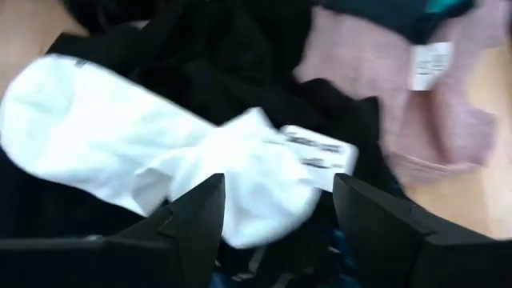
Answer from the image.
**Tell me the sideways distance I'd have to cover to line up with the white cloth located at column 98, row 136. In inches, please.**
4.3 in left.

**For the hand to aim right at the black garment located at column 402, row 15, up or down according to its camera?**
Up.

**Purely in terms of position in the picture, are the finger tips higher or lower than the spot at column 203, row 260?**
Higher.

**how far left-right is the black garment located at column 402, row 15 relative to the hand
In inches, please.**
5.9 in right.

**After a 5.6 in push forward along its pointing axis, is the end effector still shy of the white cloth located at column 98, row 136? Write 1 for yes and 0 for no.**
0

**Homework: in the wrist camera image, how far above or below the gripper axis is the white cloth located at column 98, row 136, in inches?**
0.1 in up.

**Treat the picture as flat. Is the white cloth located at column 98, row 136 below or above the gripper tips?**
Above.

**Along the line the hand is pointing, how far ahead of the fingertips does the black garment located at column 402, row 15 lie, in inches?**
Approximately 8.2 in.

